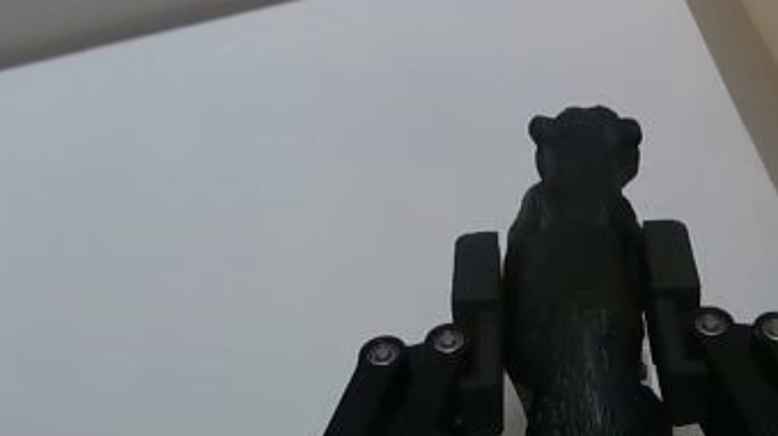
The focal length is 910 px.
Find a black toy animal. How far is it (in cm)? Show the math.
Position in the image: (574, 244)
Endpoints: (503, 286), (644, 273)
Apparent span = sqrt((644 - 503)^2 + (286 - 273)^2) = 142 px
Physical span: about 2.6 cm
Depth = focal length * physical span / apparent span = 910 * 2.6 / 142 = 16.7 cm
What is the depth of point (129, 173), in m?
0.280
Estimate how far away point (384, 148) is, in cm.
27.6
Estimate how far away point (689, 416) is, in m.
0.151
